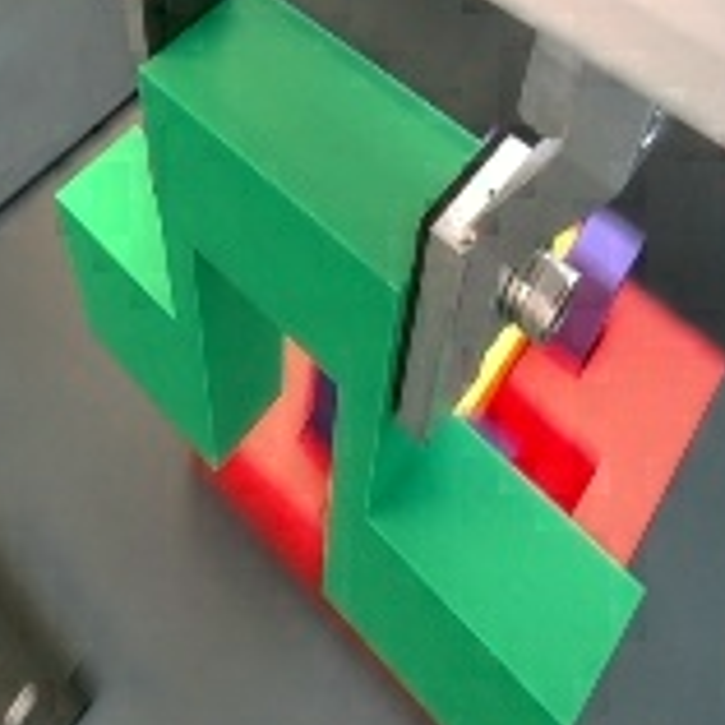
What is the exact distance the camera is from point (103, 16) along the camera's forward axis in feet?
1.868

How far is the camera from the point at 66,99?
54.9 centimetres

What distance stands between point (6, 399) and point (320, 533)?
0.757 ft

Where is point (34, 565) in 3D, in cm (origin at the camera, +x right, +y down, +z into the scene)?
(-19.5, 9.1, 40.3)

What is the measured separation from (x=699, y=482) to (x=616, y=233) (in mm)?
151

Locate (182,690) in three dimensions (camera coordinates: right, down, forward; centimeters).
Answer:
(-10.0, 13.7, 38.5)

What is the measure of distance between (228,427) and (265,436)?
196 millimetres

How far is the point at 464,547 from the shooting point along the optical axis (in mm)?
157

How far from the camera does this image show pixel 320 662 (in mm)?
402

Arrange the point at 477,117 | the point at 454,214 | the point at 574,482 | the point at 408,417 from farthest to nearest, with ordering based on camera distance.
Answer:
the point at 477,117 > the point at 574,482 > the point at 408,417 > the point at 454,214

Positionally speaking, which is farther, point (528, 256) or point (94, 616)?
point (94, 616)

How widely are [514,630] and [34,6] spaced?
537 mm

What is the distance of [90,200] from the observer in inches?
7.72

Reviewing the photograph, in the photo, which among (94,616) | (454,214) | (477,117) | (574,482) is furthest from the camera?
(477,117)

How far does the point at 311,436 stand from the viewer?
40.3 cm

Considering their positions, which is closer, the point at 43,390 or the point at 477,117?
the point at 43,390

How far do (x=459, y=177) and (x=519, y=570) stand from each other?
69 millimetres

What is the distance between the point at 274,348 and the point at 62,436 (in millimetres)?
291

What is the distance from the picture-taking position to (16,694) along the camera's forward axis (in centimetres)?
36.2

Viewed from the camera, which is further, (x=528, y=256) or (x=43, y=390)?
(x=43, y=390)

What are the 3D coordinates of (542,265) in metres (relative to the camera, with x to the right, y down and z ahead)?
(0.027, -0.011, 0.116)

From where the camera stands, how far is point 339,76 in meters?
0.138

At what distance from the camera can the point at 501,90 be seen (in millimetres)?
570
